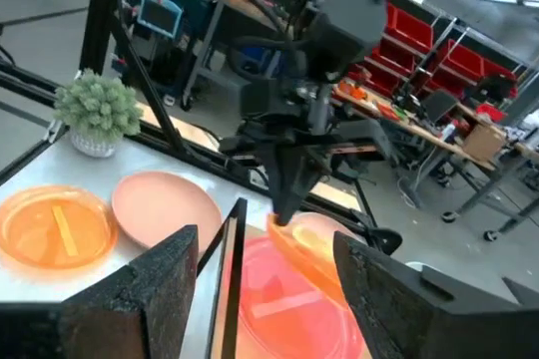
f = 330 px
> After going 60 centimetres forward, am I still short of the translucent orange plate @ (54,228)?
A: Yes
B: No
B
> Camera view: the translucent orange plate @ (54,228) left or right of the gripper?
A: right
B: left
B
